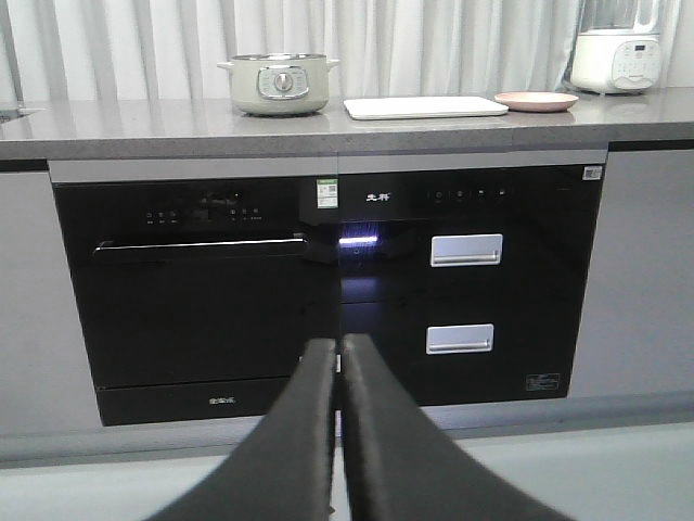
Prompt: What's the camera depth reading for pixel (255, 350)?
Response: approximately 1.28 metres

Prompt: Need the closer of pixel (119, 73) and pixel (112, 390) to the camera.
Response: pixel (112, 390)

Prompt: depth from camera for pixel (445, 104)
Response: approximately 1.39 metres

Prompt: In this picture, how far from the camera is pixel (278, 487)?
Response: approximately 0.06 metres

